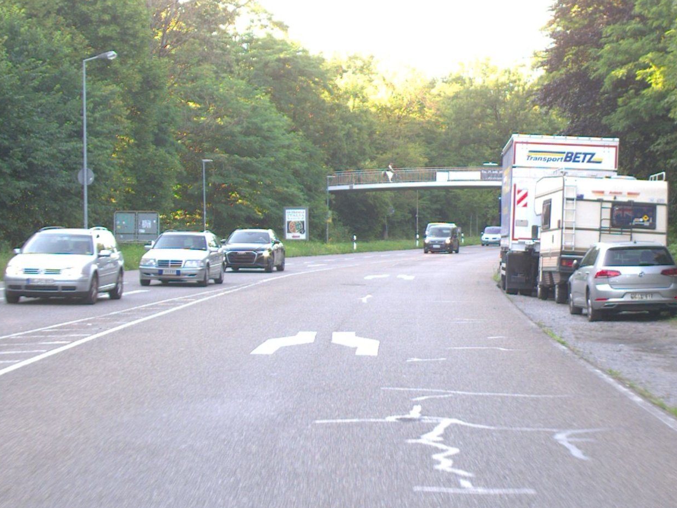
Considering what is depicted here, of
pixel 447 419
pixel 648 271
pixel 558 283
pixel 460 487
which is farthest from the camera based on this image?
pixel 558 283

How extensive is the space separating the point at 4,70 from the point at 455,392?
176 feet

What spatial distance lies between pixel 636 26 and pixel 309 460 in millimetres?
46411

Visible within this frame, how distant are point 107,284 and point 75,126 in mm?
35931

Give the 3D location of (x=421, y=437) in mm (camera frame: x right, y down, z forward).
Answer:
(605, 1323, 13701)

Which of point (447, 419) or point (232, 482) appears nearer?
point (232, 482)

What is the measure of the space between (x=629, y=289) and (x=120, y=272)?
10.2 meters

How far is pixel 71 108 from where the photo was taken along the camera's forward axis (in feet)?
260

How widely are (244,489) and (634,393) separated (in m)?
7.61

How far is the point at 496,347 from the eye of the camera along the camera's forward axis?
24.2 m

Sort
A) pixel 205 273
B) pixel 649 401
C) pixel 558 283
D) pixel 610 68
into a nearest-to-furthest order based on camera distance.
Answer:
1. pixel 649 401
2. pixel 558 283
3. pixel 205 273
4. pixel 610 68

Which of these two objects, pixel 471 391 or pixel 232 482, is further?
pixel 471 391

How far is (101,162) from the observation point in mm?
75598

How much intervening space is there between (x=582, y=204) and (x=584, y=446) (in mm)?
26356

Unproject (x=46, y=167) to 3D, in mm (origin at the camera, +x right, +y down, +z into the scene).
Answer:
(-11253, -3312, 72684)

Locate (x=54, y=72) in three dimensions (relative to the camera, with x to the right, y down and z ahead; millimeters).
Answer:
(-10798, -6854, 71569)

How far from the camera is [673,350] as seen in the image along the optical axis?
2569 cm

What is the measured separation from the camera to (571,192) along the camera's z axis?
40.6 m

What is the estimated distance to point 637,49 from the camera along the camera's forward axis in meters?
55.2

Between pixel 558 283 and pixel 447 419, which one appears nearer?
pixel 447 419

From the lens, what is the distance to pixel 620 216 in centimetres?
3938

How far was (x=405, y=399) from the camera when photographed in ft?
55.3

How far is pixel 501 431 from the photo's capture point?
46.8ft
